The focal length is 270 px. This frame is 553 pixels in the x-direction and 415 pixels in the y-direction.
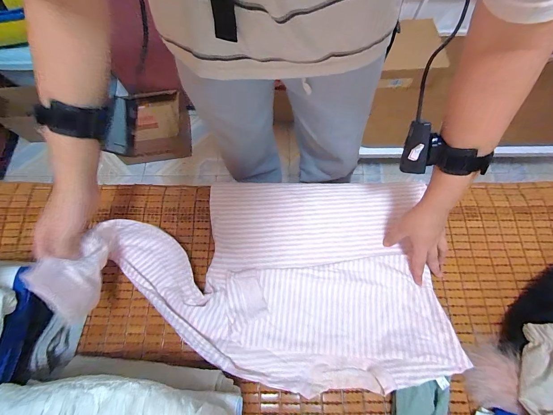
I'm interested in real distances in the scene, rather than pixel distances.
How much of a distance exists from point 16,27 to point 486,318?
1698 mm

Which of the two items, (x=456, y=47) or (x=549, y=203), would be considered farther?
(x=456, y=47)

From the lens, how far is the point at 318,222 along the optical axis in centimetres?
52.1

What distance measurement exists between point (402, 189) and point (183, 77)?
1.549 feet

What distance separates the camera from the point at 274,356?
0.434 m

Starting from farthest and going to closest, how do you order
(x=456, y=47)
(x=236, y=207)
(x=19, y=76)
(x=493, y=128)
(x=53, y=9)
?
1. (x=19, y=76)
2. (x=456, y=47)
3. (x=236, y=207)
4. (x=493, y=128)
5. (x=53, y=9)

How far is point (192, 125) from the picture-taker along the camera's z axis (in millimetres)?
1189

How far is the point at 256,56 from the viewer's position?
389 mm

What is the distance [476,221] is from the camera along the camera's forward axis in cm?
51.9

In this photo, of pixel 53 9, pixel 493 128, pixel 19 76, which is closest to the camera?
pixel 53 9

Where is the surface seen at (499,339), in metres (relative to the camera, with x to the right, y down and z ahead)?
(0.371, 0.220, 0.450)

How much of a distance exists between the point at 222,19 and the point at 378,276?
45.7 centimetres

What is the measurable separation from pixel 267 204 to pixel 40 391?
0.396 meters

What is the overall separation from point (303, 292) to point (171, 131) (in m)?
0.833

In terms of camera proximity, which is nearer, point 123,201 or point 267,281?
point 267,281

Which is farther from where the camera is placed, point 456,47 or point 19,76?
point 19,76

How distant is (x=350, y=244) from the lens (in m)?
0.501

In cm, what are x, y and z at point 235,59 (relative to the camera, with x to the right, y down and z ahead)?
(-6.0, -21.5, 39.1)

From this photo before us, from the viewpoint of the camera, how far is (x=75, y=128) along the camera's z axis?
32.3 cm

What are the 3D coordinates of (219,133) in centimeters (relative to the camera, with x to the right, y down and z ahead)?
(-12.2, -15.8, 57.3)

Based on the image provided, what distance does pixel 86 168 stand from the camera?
34.9 cm

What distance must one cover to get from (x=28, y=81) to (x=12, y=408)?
1.381 metres

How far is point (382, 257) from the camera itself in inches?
19.10
